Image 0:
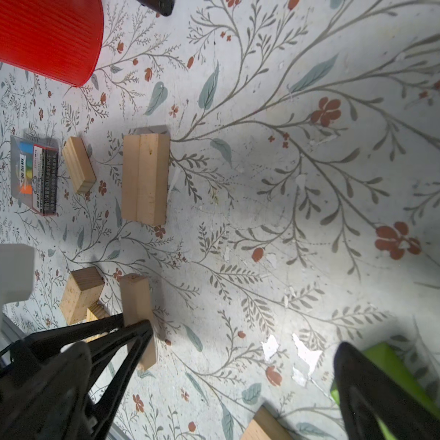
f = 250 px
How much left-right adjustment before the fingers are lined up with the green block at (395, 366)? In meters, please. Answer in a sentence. Seen from the wrist camera, the green block at (395, 366) is offset from the fingertips by 0.093m right.
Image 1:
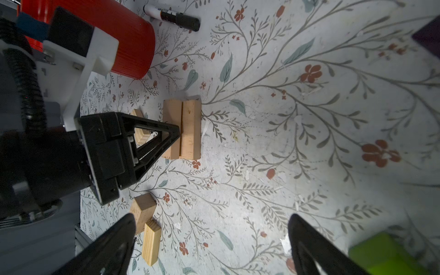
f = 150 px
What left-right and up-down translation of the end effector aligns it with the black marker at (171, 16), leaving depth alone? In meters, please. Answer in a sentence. To center the black marker at (171, 16) on the tool axis, the gripper moves 0.057m left and 0.130m up.
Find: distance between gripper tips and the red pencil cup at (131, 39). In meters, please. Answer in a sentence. The distance from the fingertips to the red pencil cup at (131, 39) is 0.281m.
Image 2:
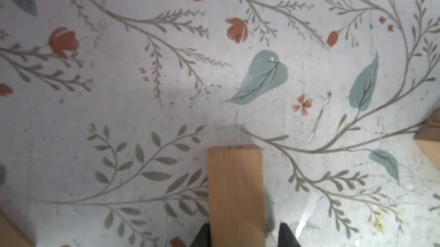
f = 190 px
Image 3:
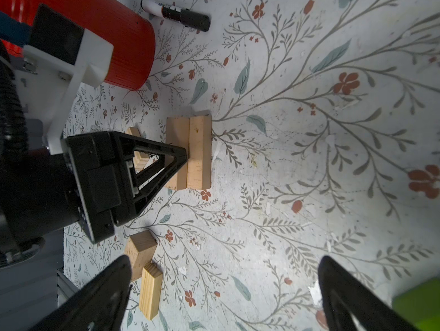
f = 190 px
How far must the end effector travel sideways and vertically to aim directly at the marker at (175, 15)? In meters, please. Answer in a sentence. Pointing the fingers straight at the marker at (175, 15) calls for a shift of 0.057m left and 0.129m up.
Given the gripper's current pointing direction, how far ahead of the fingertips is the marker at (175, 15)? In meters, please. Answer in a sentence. Counting only the direction the gripper points, the marker at (175, 15) is ahead of the jaw tips by 0.218m.
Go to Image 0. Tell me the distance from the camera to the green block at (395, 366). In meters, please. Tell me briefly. The depth at the green block at (395, 366) is 0.123m.
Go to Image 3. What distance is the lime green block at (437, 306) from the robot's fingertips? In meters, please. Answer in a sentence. The gap between the jaw tips and the lime green block at (437, 306) is about 0.110m.
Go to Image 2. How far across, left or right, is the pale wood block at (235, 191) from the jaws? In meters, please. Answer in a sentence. With respect to the gripper tips, the lateral displacement of the pale wood block at (235, 191) is 0.003m left.
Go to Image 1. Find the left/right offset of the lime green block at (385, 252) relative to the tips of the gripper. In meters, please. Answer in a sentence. Centering the tool tip on the lime green block at (385, 252) calls for a sideways translation of 0.110m right.
